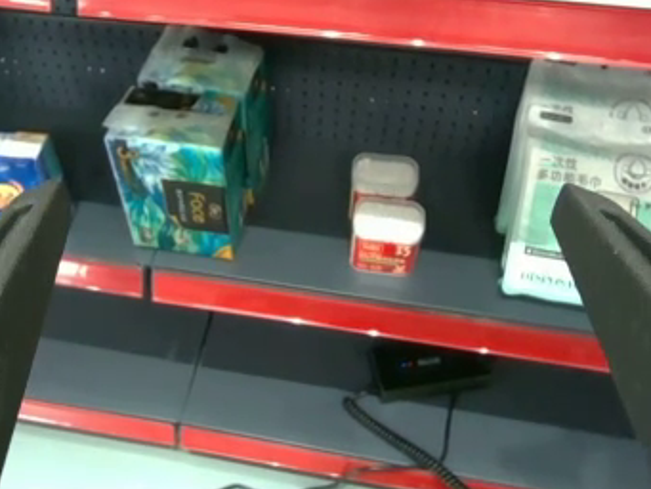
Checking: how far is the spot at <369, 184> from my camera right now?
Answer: From the viewpoint of this photo, the spot at <369, 184> is 29.7 inches away.
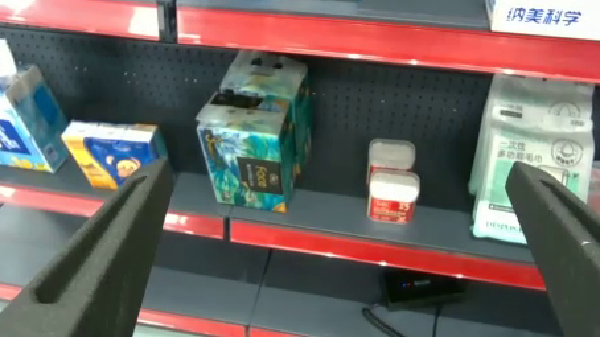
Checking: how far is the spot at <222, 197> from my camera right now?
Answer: From the viewpoint of this photo, the spot at <222, 197> is 29.4 inches away.
